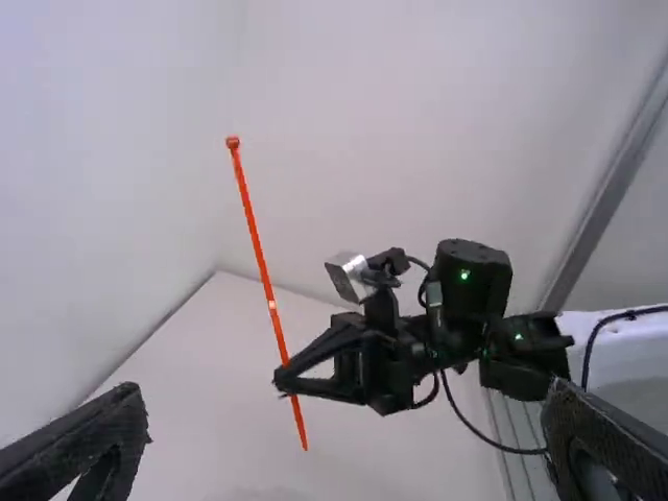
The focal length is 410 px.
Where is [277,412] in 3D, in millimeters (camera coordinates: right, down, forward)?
(-111, 266, 683)

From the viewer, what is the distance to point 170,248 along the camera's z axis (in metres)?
0.790

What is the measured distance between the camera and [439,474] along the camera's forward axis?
0.651 metres

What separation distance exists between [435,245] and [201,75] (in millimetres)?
594

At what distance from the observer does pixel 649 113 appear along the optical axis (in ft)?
2.407

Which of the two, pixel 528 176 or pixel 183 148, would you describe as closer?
pixel 183 148

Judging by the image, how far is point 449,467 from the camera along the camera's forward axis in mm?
669

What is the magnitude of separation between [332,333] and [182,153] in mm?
530

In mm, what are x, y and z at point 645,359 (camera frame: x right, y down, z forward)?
(258, 90, 344)

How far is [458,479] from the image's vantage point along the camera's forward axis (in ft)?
2.138

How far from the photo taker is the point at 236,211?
3.234 ft

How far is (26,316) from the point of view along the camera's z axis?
0.483 metres

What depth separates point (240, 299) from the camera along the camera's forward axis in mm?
961

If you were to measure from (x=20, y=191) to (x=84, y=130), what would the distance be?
0.354 ft

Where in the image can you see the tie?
(263, 273)

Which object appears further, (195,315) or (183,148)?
(195,315)

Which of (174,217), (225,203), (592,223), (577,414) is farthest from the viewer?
(225,203)

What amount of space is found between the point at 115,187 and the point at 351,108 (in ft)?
1.570
